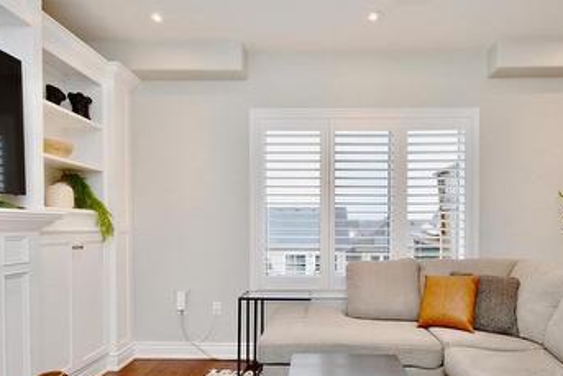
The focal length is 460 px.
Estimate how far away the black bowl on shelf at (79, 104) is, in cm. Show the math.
Opposite edges: (79, 91), (79, 115)
Physical size ≈ 17.7 cm
Apparent size = 115 − 91 = 24 px
Depth = focal length × physical size ÷ apparent size = 460 × 17.7 ÷ 24 = 339.2 cm
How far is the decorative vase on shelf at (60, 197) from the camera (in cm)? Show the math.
Opposite edges: (45, 195), (74, 195)
Physical size ≈ 20.4 cm
Apparent size = 74 − 45 = 29 px
Depth = focal length × physical size ÷ apparent size = 460 × 20.4 ÷ 29 = 323.6 cm
